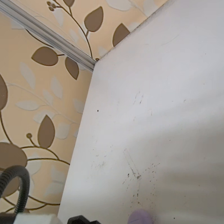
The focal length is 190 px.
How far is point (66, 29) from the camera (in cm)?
69.1
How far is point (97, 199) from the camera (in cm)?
45.2
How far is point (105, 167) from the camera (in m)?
0.473
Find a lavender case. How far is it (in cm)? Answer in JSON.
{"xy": [140, 218], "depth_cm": 30.9}
